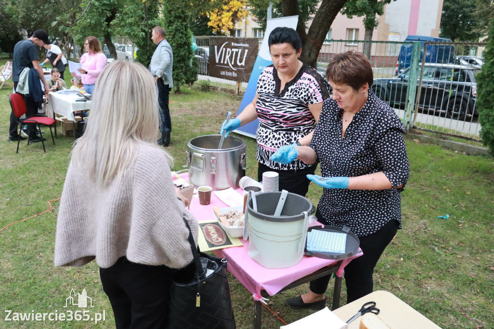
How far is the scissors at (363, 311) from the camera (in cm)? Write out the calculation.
Edge pixels: (346, 321), (379, 311)
Real size across the view: about 14.7 cm
Size in pixels = sqrt((379 - 346)^2 + (321 - 311)^2) = 34 px
Focal length: about 360 px
Distance from the camera = focal length * real size / size in pixels = 360 * 14.7 / 34 = 155.6 cm
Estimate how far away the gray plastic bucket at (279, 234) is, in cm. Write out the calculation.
Edge pixels: (283, 190), (282, 268)
Real size across the view: about 35.3 cm
Size in pixels = sqrt((283 - 282)^2 + (268 - 190)^2) = 78 px
Distance from the camera = focal length * real size / size in pixels = 360 * 35.3 / 78 = 162.9 cm
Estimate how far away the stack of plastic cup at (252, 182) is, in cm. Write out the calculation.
Edge pixels: (238, 183), (262, 184)
Real size across the view: about 16.1 cm
Size in pixels = sqrt((262 - 238)^2 + (184 - 183)^2) = 24 px
Distance from the camera = focal length * real size / size in pixels = 360 * 16.1 / 24 = 241.5 cm
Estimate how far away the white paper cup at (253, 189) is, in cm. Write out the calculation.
Edge pixels: (243, 191), (261, 188)
Real size across the view: about 11.0 cm
Size in pixels = sqrt((261 - 243)^2 + (191 - 188)^2) = 18 px
Distance from the camera = focal length * real size / size in pixels = 360 * 11.0 / 18 = 220.0 cm
